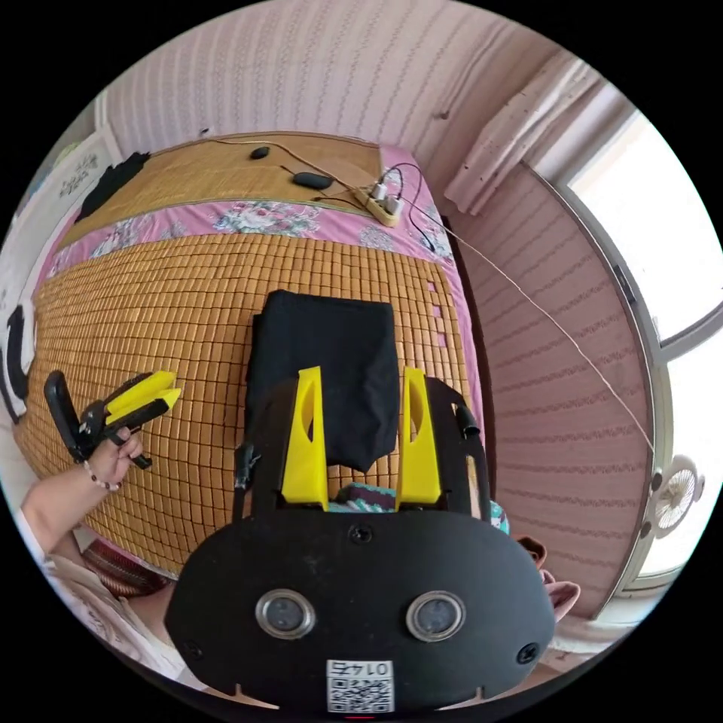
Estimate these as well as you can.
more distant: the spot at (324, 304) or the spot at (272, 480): the spot at (324, 304)
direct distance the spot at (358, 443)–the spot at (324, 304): 0.257 meters
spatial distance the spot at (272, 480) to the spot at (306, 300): 0.364 meters
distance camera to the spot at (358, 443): 0.336 meters
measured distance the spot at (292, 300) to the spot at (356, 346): 0.147 meters
